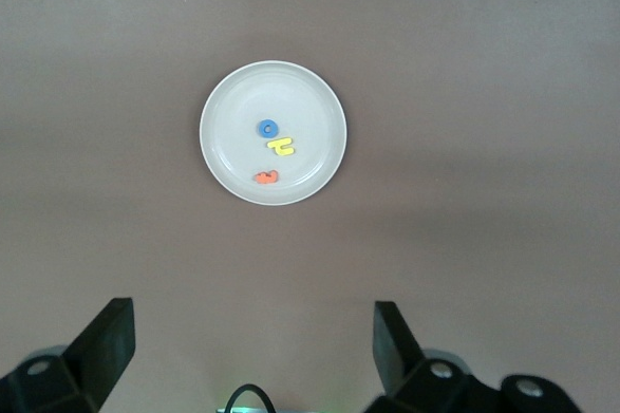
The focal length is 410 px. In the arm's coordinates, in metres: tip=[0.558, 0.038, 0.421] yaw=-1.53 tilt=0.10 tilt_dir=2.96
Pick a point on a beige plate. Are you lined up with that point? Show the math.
Beige plate: pixel (229, 92)
Where the gripper would land: (280, 140)
Offset right in the image ≈ -0.067 m
Offset up in the image ≈ 0.067 m
Image right, in the arm's axes = (cos(yaw), sin(yaw)) = (cos(-1.53), sin(-1.53)) = (0.041, -0.999)
Image up, in the arm's axes = (-sin(yaw), cos(yaw)) = (0.999, 0.041)
Move = offset right × image right + offset up × image up = -0.067 × (0.041, -0.999) + 0.067 × (0.999, 0.041) = (0.064, 0.070) m
New position = tip + move = (0.558, 0.038) + (0.064, 0.070) = (0.622, 0.108) m
Length of the move = √(0.064² + 0.070²) = 0.095 m
Lined up (within 0.02 m)? 0.095 ≥ 0.02, so no
